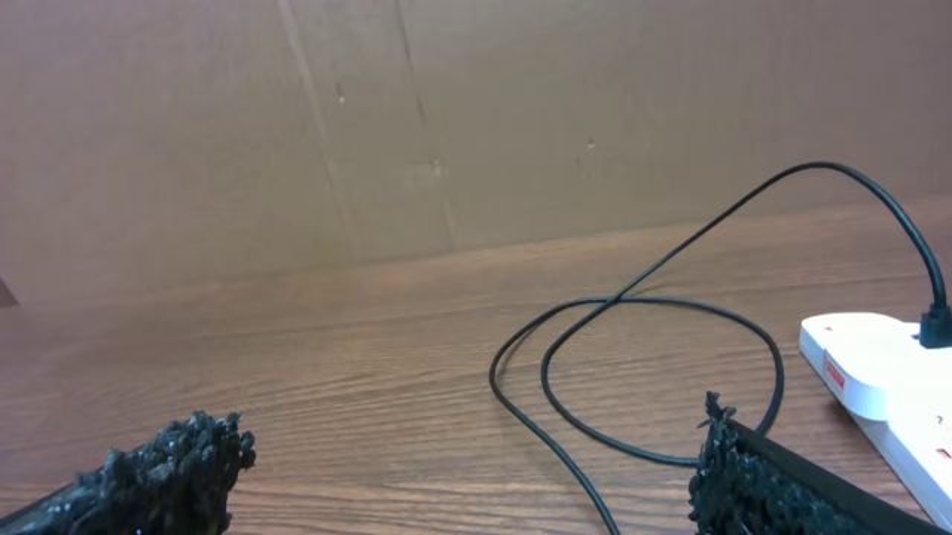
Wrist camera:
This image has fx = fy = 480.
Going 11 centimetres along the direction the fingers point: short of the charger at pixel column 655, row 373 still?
Yes
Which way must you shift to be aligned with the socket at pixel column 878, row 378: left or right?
right
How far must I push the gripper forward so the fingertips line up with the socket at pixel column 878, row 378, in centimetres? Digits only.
13.7
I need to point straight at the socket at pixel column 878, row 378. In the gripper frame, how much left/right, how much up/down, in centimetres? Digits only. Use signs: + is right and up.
21.6, -8.9
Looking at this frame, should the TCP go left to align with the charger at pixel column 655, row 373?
No
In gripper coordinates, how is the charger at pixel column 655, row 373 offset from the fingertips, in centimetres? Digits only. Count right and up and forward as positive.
13.8, -15.6, 22.8
